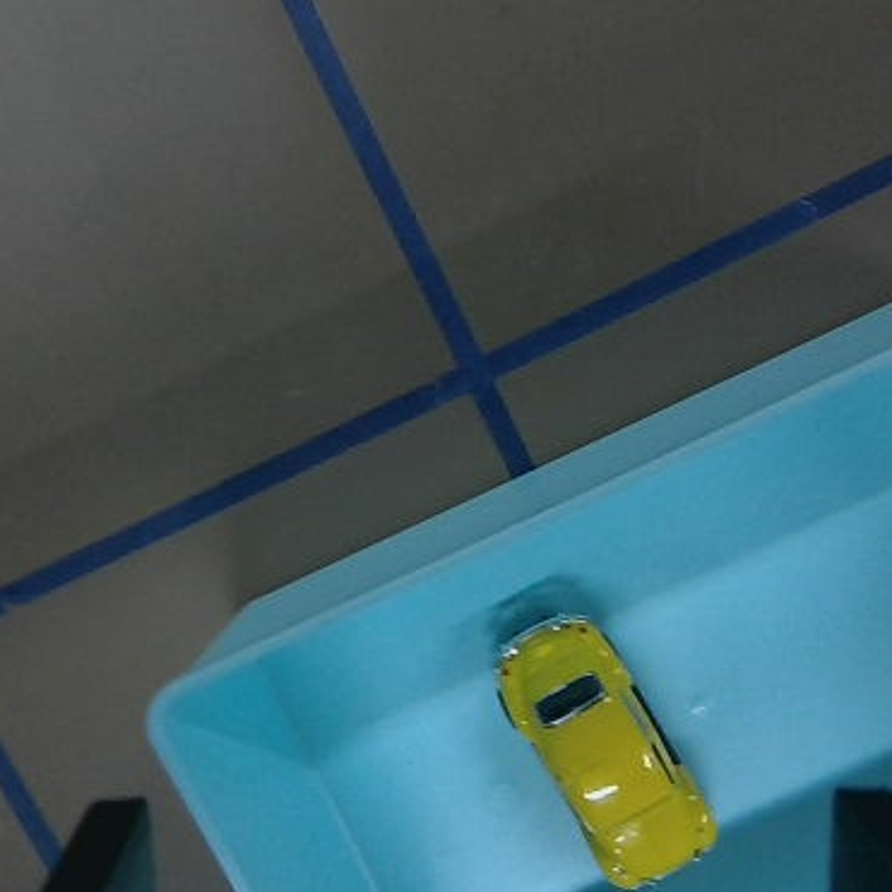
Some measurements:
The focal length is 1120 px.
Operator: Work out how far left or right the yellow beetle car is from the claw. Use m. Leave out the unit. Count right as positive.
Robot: +0.049
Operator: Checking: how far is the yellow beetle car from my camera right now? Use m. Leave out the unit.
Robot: 0.405
